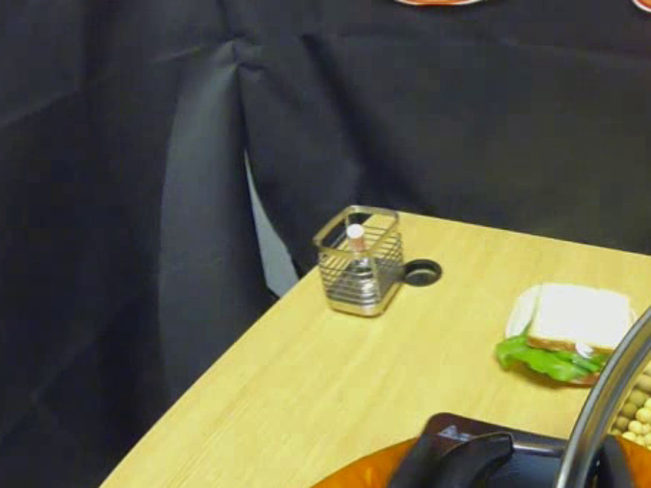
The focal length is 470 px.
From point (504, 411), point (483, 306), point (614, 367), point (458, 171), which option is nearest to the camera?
point (614, 367)

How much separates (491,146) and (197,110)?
0.50 metres

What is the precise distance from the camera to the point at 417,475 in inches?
4.51

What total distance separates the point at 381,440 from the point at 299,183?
622 mm

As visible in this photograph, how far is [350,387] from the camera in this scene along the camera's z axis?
425 mm

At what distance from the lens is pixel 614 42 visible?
1.463 ft

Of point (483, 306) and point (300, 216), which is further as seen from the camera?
point (300, 216)

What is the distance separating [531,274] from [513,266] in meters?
0.03

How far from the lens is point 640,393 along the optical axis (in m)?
0.15

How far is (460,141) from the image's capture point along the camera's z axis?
2.230 ft

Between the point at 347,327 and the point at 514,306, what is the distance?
0.625 feet

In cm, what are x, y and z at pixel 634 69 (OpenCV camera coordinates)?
(37.5, -26.9, 45.0)

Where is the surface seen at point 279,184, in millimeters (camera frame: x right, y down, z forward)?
(-95, -127, 886)

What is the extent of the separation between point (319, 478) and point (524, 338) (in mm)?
241

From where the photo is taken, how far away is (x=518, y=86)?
22.23 inches

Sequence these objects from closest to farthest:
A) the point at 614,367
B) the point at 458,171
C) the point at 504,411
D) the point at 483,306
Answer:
1. the point at 614,367
2. the point at 504,411
3. the point at 483,306
4. the point at 458,171

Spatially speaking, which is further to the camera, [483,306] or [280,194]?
[280,194]

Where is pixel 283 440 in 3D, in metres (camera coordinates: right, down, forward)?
(-0.051, 0.194, 0.379)

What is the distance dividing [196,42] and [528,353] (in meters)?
0.73

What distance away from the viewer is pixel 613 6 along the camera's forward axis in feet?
1.37

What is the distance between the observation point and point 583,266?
53.0 centimetres

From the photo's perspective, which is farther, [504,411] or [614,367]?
[504,411]

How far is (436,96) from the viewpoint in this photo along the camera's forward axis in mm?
659
